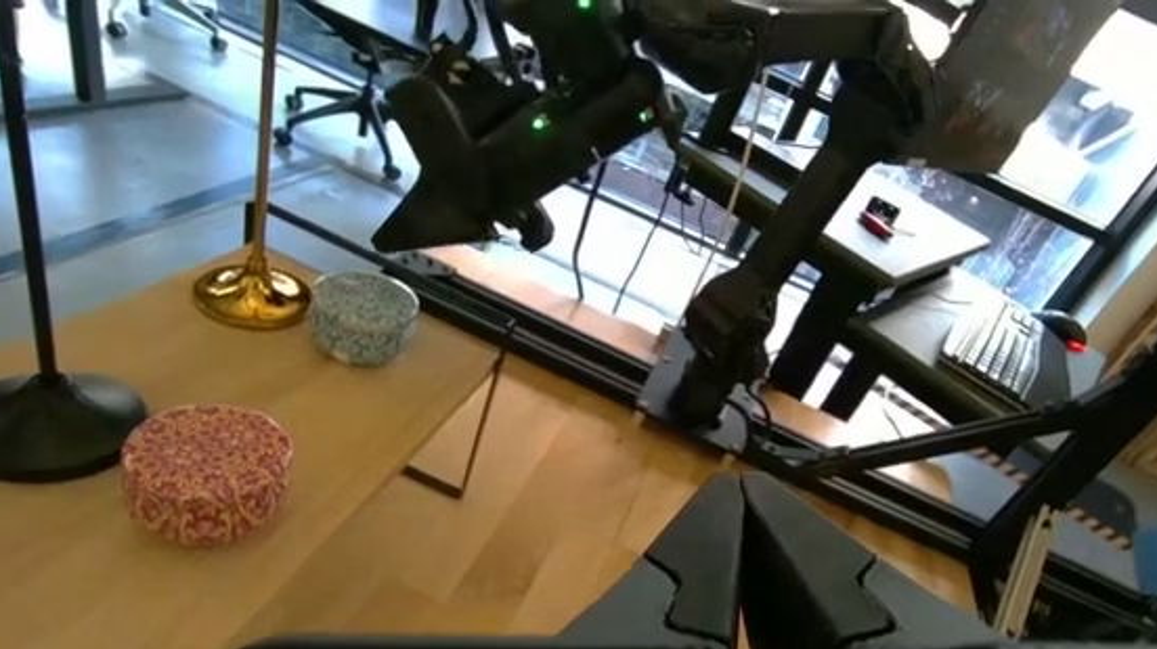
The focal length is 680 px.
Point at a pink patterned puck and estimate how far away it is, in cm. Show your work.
Position in the image: (206, 457)
Endpoints: (207, 407), (207, 545)
Apparent span = 545 − 407 = 138 px
True span ≈ 6.2 cm
Depth = focal length × true span ÷ apparent span = 680 × 6.2 ÷ 138 = 30.6 cm
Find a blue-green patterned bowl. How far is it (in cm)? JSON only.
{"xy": [363, 304], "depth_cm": 41.2}
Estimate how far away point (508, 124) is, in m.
0.414
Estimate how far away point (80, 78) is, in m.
2.260
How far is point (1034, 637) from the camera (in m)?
0.755
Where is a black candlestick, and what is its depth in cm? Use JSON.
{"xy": [66, 415], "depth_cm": 29.6}
